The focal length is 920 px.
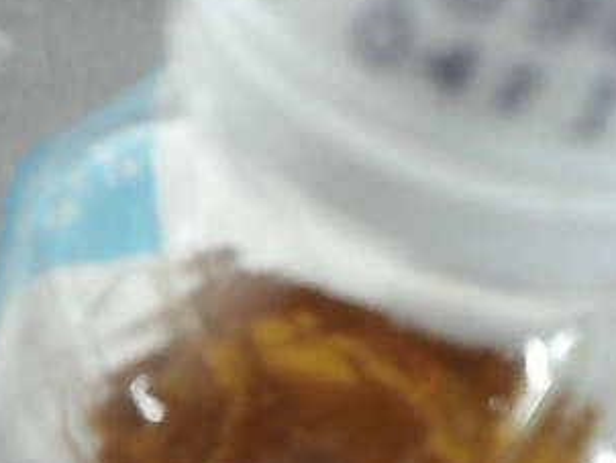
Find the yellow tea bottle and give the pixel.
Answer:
(466, 386)

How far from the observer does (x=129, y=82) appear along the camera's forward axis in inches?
13.90

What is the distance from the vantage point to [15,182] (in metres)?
0.318

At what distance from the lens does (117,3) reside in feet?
1.257

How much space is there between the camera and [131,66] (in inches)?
14.14

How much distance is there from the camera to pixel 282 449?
0.716 ft

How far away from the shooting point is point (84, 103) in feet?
1.131

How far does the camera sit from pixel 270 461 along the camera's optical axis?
208 mm

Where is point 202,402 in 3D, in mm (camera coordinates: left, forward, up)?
(29, 255, -48)

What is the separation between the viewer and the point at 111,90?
350 mm
